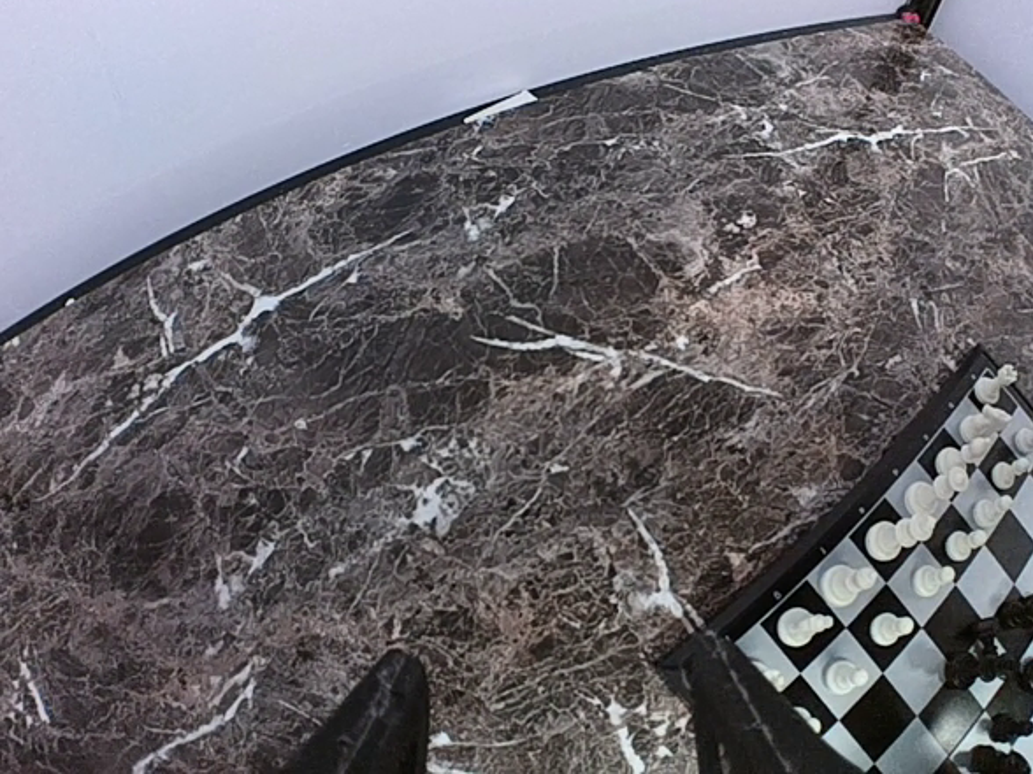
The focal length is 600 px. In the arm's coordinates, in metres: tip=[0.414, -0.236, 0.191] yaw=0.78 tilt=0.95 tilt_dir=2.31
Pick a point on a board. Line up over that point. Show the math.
Board: pixel (900, 725)
Spot straight below the gripper: (539, 676)
Offset right in the picture ≈ 0.169 m
Offset up in the picture ≈ -0.044 m
Picture right, in the arm's axes = (cos(yaw), sin(yaw)) = (cos(0.78), sin(0.78)) = (0.711, 0.703)
Picture up, in the arm's axes = (-sin(yaw), cos(yaw)) = (-0.703, 0.711)
Move = offset right × picture right + offset up × picture up = 0.169 × (0.711, 0.703) + (-0.044) × (-0.703, 0.711) = (0.151, 0.088) m
New position = tip + move = (0.414, -0.236) + (0.151, 0.088) = (0.565, -0.148) m
Distance to move = √(0.151² + 0.088²) = 0.175 m
Lined up before the move (within 0.02 m)? 0.175 ≥ 0.02, so no
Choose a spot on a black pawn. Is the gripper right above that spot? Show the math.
Black pawn: pixel (1009, 729)
Spot straight below the gripper: (539, 676)
Offset right in the picture ≈ 0.233 m
Offset up in the picture ≈ -0.063 m
Picture right, in the arm's axes = (cos(yaw), sin(yaw)) = (cos(0.78), sin(0.78)) = (0.711, 0.703)
Picture up, in the arm's axes = (-sin(yaw), cos(yaw)) = (-0.703, 0.711)
Move = offset right × picture right + offset up × picture up = 0.233 × (0.711, 0.703) + (-0.063) × (-0.703, 0.711) = (0.210, 0.119) m
New position = tip + move = (0.414, -0.236) + (0.210, 0.119) = (0.624, -0.117) m
Distance to move = √(0.210² + 0.119²) = 0.241 m
Lined up (within 0.02 m)? 0.241 ≥ 0.02, so no
